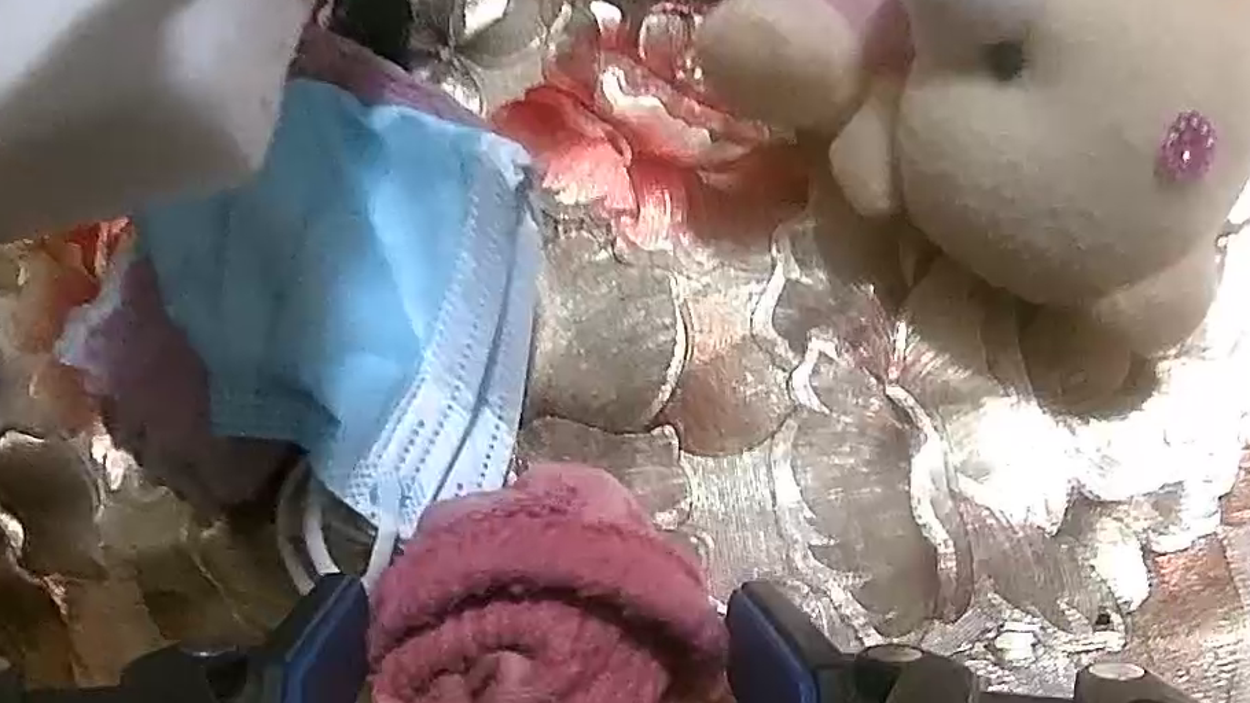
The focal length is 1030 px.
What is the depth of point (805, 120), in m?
0.178
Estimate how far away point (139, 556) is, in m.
0.221
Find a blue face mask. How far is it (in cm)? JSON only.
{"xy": [356, 298], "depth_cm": 18.2}
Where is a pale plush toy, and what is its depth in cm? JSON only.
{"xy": [1043, 69], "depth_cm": 14.4}
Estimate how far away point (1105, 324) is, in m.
0.154
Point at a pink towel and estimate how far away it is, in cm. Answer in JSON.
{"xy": [539, 626], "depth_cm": 14.4}
